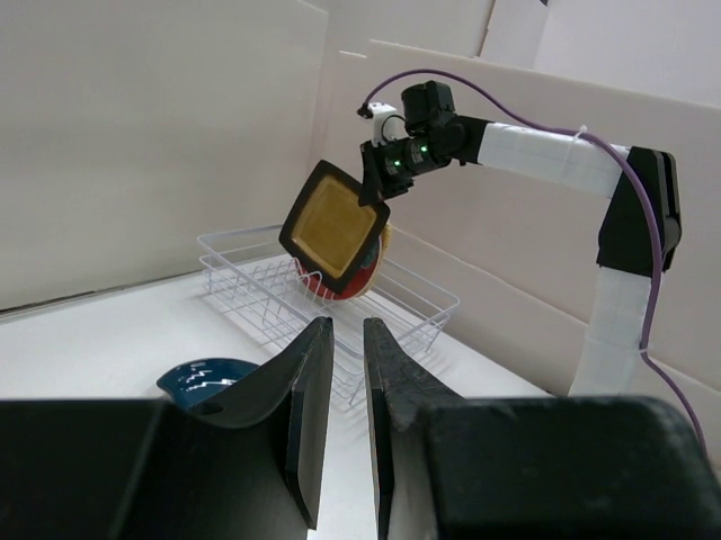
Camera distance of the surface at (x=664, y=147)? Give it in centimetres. 67.8 centimetres
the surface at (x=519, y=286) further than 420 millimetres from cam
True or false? true
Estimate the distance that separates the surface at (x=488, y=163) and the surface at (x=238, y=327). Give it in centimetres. 49.0 centimetres
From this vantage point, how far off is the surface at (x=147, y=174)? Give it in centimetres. 76.4 centimetres
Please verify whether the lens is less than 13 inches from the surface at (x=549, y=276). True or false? false
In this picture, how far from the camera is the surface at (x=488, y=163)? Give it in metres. 0.566 metres
